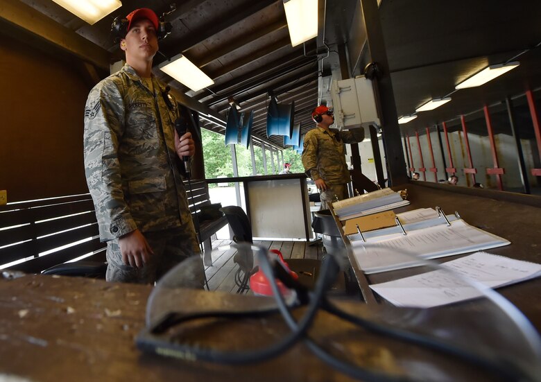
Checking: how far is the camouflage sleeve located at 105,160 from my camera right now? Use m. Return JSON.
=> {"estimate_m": 0.91}
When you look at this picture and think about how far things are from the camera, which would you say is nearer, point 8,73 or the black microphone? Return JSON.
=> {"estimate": "black microphone"}
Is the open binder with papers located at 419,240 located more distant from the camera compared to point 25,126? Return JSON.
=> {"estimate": false}
